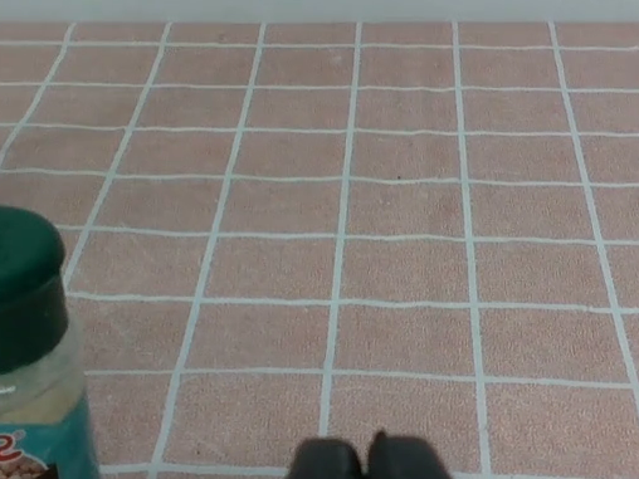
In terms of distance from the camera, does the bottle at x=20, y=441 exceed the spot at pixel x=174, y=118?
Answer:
no
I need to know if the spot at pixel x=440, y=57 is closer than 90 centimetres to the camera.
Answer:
yes
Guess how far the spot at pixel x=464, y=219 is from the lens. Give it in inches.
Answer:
Roughly 17.5 inches.
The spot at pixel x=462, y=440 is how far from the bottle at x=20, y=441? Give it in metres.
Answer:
That's roughly 0.137 metres.
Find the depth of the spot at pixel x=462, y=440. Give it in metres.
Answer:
0.344 metres, roughly.
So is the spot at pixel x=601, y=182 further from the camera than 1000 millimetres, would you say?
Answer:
no
